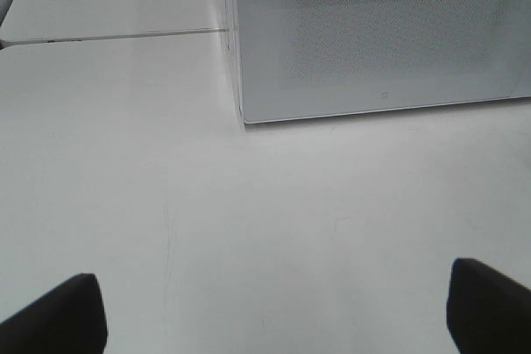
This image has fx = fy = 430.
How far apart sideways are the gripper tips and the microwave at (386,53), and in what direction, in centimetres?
12.5 to the right
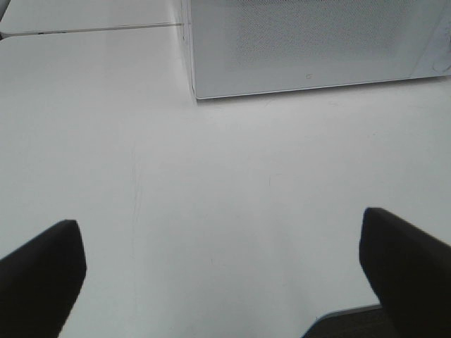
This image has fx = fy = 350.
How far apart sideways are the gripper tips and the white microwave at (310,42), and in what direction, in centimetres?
12.4 to the right
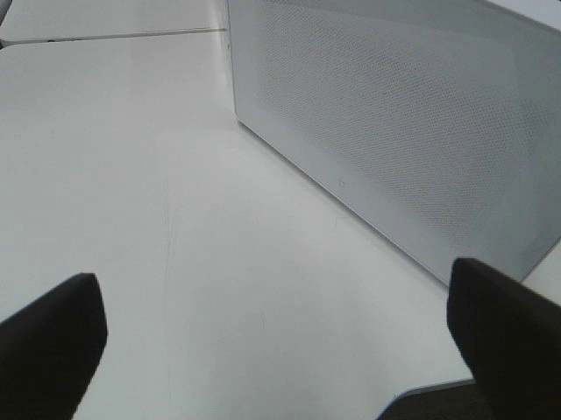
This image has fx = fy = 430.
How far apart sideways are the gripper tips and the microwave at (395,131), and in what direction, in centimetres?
9.6 to the right
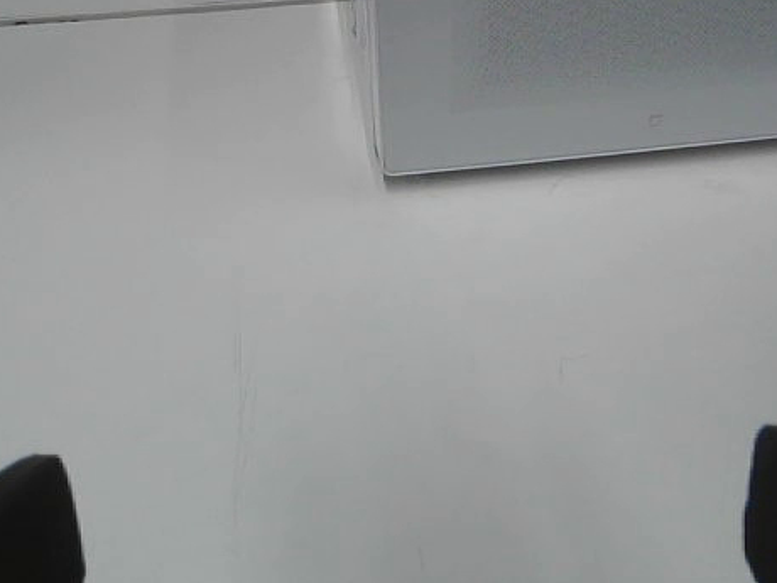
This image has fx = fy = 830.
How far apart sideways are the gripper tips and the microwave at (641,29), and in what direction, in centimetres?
12.5 to the right
